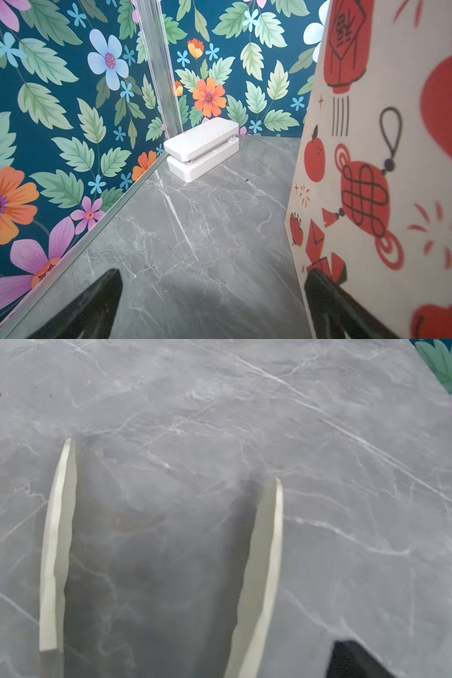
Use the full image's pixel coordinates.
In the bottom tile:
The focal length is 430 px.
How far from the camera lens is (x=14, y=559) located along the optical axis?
0.197 meters

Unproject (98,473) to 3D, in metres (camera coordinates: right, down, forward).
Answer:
(-0.069, -0.018, 0.228)

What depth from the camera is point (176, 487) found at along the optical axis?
0.779 ft

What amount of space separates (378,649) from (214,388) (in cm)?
15.6

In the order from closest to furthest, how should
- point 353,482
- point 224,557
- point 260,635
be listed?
1. point 260,635
2. point 224,557
3. point 353,482

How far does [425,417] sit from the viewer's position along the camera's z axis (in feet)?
1.020

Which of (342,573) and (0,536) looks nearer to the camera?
(0,536)

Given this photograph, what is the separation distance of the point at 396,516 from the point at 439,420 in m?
0.086

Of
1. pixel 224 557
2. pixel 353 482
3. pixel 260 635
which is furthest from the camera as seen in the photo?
pixel 353 482

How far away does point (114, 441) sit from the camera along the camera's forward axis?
23.8 cm

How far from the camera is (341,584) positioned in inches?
9.56

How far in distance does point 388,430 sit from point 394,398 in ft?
0.093

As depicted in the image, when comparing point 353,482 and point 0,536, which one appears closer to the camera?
point 0,536

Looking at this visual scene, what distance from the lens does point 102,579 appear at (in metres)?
0.207

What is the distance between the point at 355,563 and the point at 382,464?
0.223 feet

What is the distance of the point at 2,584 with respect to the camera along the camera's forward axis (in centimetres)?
19.2

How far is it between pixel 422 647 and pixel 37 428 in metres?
0.219

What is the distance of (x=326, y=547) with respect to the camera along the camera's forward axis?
0.817 ft

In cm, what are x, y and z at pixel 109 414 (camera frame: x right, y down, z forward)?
(-6.9, -5.3, 24.4)

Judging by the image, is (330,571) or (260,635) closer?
(260,635)

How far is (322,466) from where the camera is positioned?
27.2cm

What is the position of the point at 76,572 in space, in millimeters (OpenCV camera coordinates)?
(-72, 28, 204)

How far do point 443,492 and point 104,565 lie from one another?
0.202 meters
